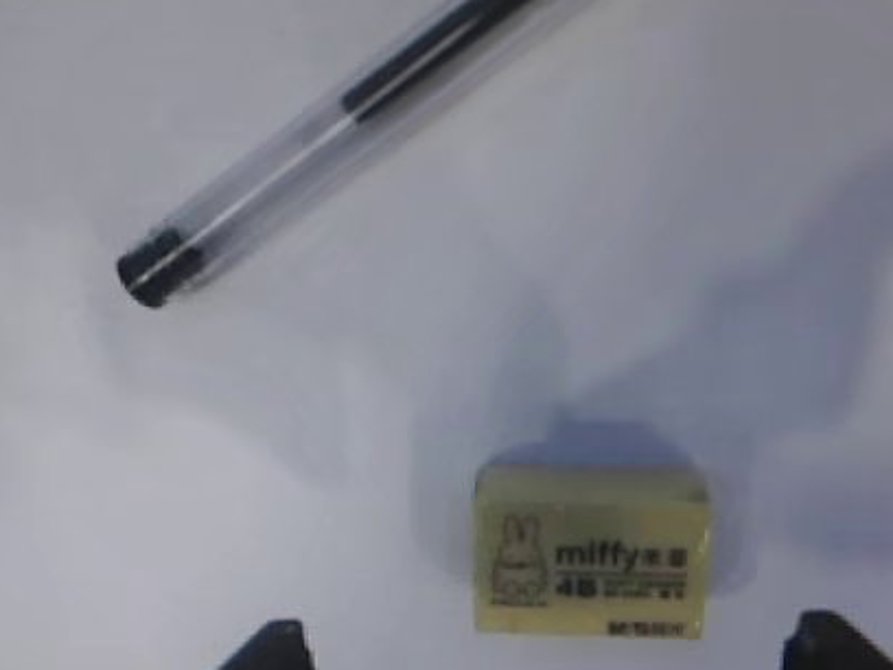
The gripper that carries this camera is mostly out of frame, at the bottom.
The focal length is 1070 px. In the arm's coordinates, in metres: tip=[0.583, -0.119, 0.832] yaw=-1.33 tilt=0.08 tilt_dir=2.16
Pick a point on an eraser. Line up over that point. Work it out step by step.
Eraser: at (592, 555)
Spot straight below the gripper: (551, 531)
Offset right in the picture ≈ 0.005 m
Offset up in the picture ≈ -0.003 m
Picture right, in the arm's axes = (cos(yaw), sin(yaw)) = (cos(-1.33), sin(-1.33)) = (0.238, -0.971)
Picture up, in the arm's axes = (-sin(yaw), cos(yaw)) = (0.971, 0.238)
Move = offset right · picture right + offset up · picture up = 0.005 · (0.238, -0.971) + (-0.003) · (0.971, 0.238) = (-0.002, -0.006) m
Goal = tip + move = (0.583, -0.119) + (-0.002, -0.006) = (0.581, -0.125) m
Length of the move = √((-0.002)² + (-0.006)²) = 0.006 m
Lined up before the move (within 0.02 m)? 0.006 < 0.02, so yes
